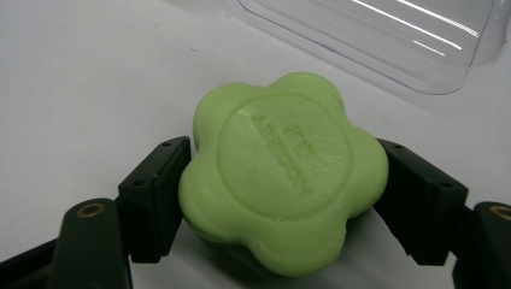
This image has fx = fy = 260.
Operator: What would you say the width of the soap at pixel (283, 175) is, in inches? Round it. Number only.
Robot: 2
